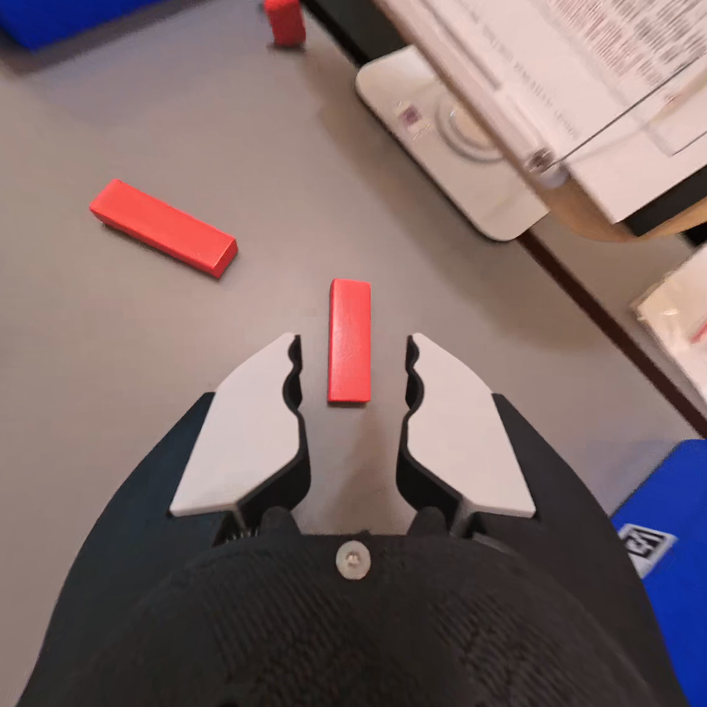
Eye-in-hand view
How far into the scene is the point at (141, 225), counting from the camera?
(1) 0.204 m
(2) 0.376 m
1
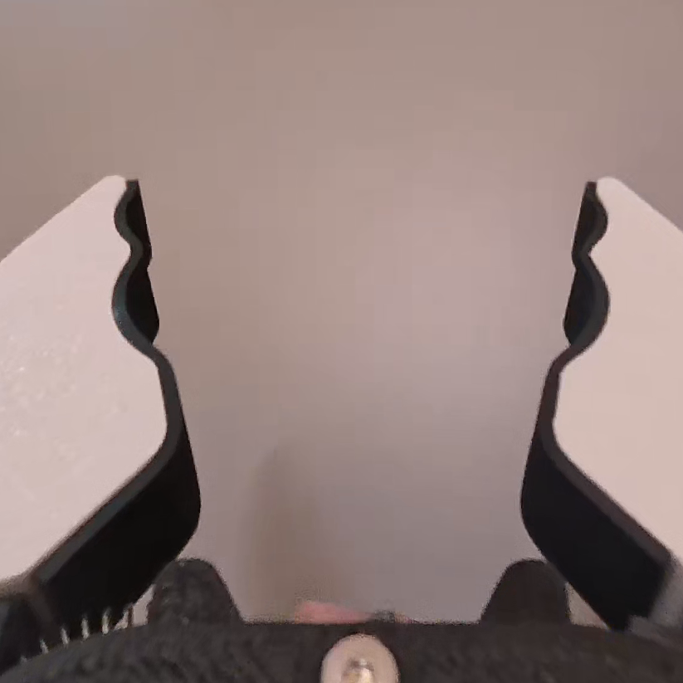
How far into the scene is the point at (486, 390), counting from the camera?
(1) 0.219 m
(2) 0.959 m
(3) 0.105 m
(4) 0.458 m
1
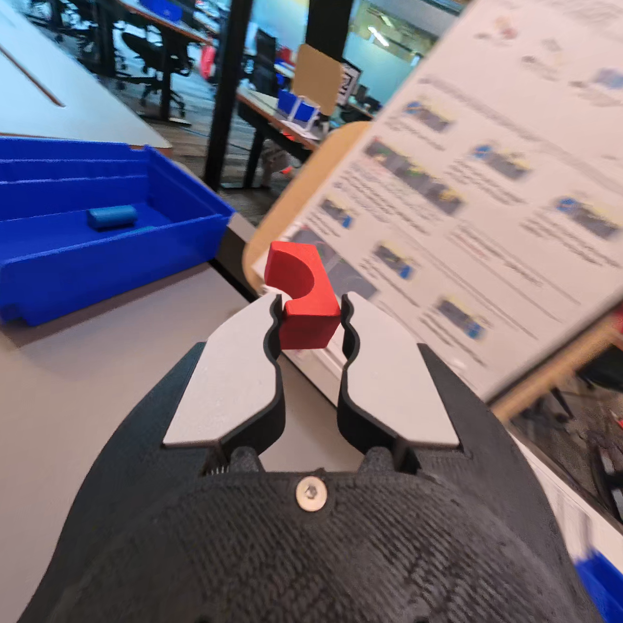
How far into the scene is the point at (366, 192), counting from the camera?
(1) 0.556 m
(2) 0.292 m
2
